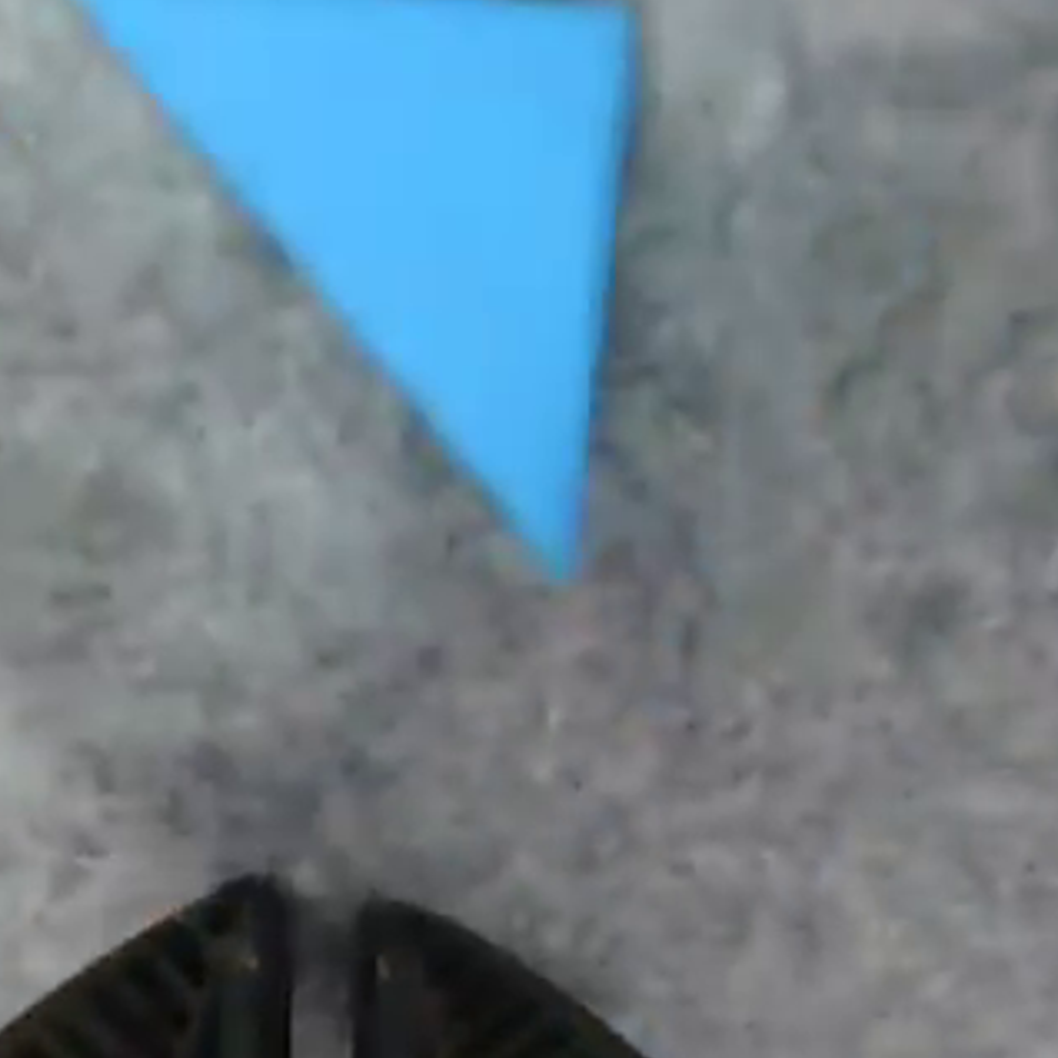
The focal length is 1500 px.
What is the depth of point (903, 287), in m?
0.10
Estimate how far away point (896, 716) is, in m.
0.11
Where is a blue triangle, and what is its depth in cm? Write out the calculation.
Pixel: (424, 144)
Endpoints: (310, 279), (626, 14)
Size in the image = √((626 − 310)² + (279 − 14)²) = 412 px
Physical size ≈ 2.4 cm
Depth = focal length × physical size / size in the image = 1500 × 2.4 / 412 = 8.7 cm
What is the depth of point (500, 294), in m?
0.09
